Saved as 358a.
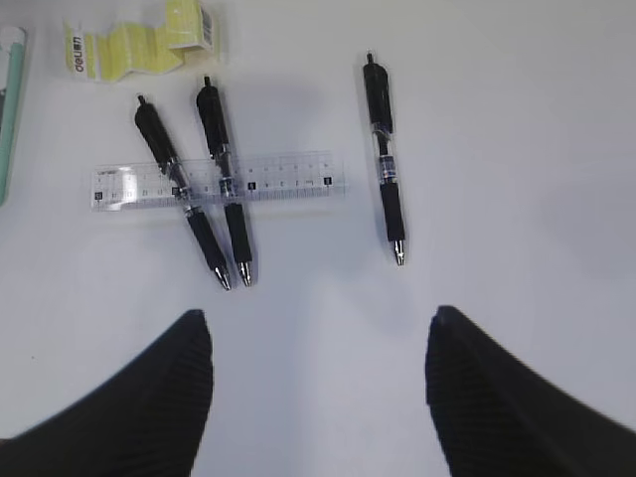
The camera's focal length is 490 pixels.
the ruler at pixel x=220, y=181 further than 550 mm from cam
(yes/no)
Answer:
No.
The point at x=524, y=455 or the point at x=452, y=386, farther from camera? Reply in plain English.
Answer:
The point at x=452, y=386 is further.
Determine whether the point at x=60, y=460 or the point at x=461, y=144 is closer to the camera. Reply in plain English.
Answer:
the point at x=60, y=460
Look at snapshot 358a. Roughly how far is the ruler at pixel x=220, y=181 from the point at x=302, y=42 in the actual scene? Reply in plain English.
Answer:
Roughly 116 mm.
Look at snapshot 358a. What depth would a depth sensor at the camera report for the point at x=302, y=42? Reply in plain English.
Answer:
Maybe 347 mm.
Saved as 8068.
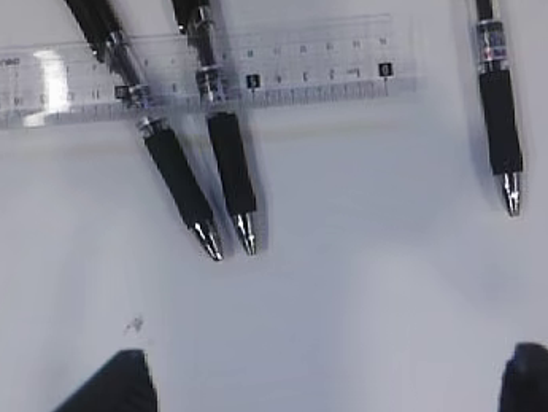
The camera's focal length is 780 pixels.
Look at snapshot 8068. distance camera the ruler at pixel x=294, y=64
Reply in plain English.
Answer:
The camera is 296 mm from the ruler at pixel x=294, y=64.
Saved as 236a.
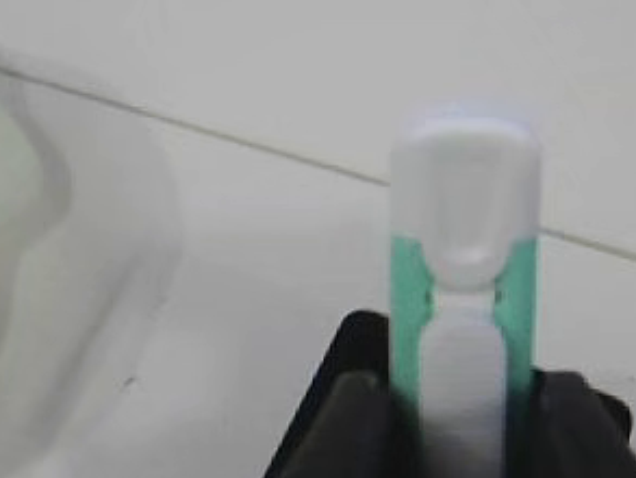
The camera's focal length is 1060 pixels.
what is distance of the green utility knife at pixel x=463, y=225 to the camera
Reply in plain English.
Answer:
Looks like 105 mm.
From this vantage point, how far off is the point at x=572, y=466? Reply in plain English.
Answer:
93 mm, roughly.
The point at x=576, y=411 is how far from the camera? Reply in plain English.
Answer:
The depth is 103 mm.
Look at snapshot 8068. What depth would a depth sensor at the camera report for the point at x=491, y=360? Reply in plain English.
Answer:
Close to 287 mm.
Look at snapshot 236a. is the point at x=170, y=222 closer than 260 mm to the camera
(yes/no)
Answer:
No.
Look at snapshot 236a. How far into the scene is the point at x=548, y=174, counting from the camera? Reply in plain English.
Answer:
The depth is 414 mm.
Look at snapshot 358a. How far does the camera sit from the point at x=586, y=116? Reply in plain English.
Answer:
331 mm or so.
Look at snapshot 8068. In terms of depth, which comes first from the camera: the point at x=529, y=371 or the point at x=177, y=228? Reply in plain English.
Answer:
The point at x=529, y=371 is nearer the lens.
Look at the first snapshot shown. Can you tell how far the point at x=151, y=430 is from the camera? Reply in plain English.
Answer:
Roughly 81 mm.
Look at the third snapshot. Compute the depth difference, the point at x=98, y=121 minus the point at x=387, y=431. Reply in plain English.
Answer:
The point at x=98, y=121 is 343 mm farther back.
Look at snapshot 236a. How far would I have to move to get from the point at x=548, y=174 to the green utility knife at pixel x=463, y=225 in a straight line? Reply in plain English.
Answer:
Estimated: 319 mm.
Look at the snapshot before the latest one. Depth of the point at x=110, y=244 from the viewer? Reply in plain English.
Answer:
That's 311 mm.
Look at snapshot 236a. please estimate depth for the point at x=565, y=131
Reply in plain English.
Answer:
About 427 mm.
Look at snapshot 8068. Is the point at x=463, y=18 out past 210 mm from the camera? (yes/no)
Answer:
Yes.
